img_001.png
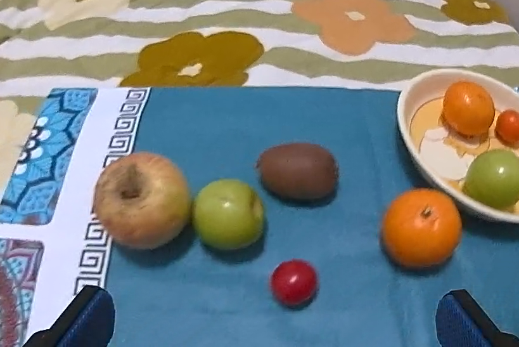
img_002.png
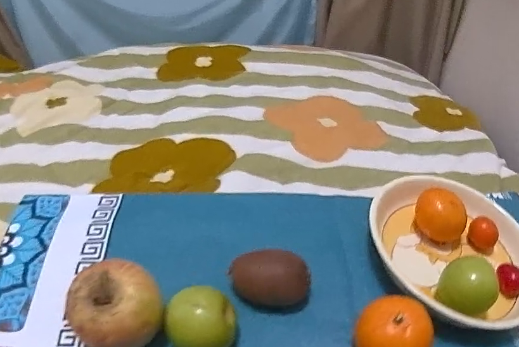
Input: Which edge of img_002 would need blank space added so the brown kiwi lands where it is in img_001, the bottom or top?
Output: bottom
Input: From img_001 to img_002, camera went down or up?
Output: up
